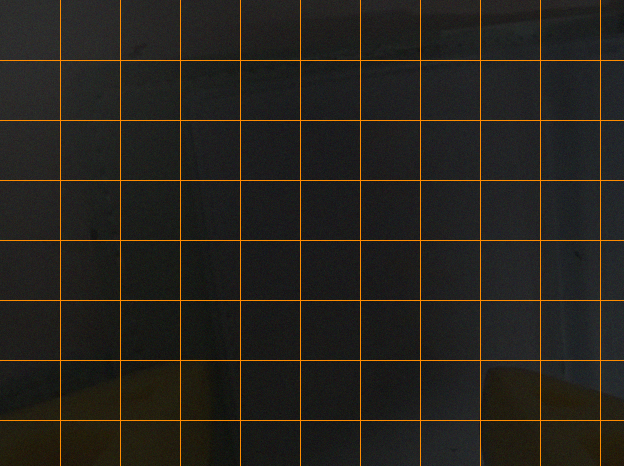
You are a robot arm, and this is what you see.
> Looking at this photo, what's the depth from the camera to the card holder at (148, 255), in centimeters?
8.9 centimetres
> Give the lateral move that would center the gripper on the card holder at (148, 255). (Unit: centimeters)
2.9 centimetres left
